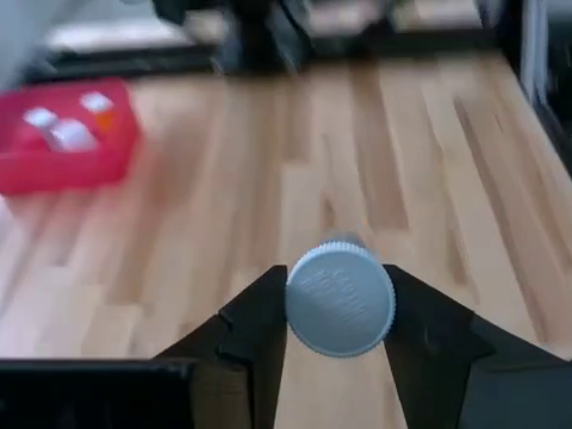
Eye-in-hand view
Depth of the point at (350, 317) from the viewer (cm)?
8.6
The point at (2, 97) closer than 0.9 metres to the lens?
yes
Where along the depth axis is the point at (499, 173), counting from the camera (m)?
0.412
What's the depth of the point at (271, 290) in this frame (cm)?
8.6
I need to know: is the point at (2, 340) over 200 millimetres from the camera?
yes
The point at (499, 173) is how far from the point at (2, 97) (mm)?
608
